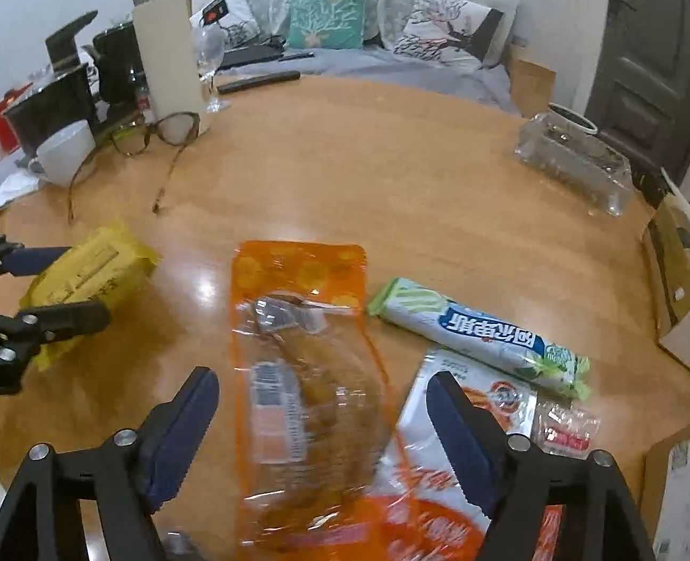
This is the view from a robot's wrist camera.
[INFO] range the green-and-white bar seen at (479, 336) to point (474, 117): 0.38 meters
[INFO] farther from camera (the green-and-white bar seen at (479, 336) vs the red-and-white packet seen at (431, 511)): The green-and-white bar
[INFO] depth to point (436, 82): 0.91 meters
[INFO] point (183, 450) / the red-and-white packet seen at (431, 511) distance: 0.11 meters
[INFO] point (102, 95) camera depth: 0.39 meters
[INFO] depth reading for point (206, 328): 0.17 meters
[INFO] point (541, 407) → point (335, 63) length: 1.20 meters
